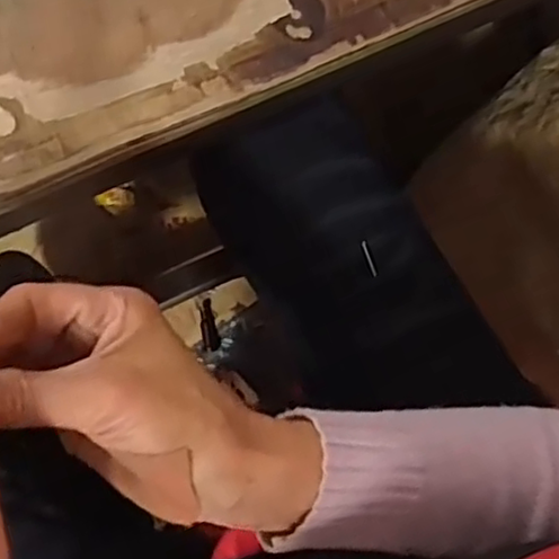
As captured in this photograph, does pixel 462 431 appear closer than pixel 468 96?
Yes

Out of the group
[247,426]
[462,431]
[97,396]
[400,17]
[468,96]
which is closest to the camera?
[97,396]

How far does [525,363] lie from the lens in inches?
26.78

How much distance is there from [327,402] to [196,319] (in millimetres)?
597

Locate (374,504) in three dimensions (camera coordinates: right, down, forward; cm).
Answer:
(4.0, 9.3, 32.4)

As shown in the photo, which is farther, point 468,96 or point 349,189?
point 468,96

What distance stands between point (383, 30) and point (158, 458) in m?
0.250

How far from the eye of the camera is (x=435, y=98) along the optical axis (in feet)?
3.343

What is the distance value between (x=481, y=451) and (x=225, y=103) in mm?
213

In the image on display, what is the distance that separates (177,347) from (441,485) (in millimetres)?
131

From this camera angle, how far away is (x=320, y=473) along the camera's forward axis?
0.309 meters

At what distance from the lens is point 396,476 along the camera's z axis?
1.079ft

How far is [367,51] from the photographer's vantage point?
0.396 metres

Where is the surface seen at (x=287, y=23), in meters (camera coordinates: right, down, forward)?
(0.005, -0.140, 0.391)

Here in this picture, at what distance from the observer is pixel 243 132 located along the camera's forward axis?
438mm

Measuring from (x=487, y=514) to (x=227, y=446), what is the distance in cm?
13.0

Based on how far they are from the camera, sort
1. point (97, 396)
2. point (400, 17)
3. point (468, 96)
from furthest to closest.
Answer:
point (468, 96) > point (400, 17) > point (97, 396)

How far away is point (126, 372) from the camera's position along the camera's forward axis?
0.282 metres

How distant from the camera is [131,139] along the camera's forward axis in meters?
0.378

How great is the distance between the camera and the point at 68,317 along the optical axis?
0.958ft

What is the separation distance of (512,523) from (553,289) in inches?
12.00

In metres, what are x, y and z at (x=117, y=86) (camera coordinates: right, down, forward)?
(-0.086, -0.102, 0.381)

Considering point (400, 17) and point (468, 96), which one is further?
point (468, 96)
